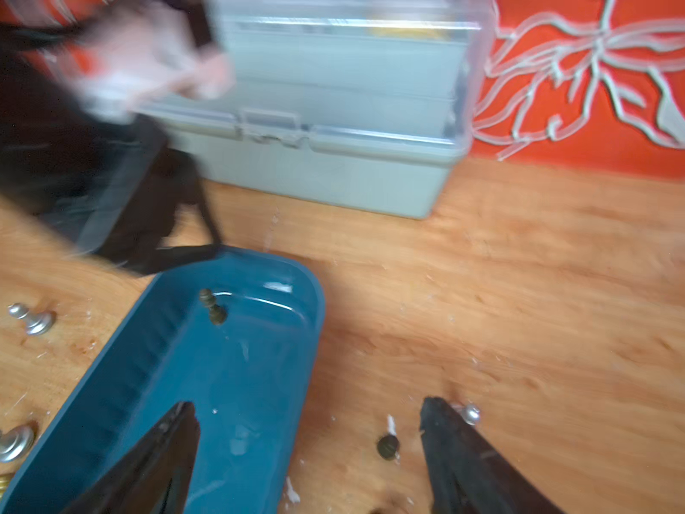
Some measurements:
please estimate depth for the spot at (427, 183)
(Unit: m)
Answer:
0.345
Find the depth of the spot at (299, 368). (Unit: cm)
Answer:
27.4
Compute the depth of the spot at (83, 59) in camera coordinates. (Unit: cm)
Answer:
12.1
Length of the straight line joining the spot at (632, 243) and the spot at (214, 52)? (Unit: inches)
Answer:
19.4
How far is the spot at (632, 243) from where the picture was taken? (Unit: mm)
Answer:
392
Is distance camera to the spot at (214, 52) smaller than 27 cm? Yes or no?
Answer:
yes
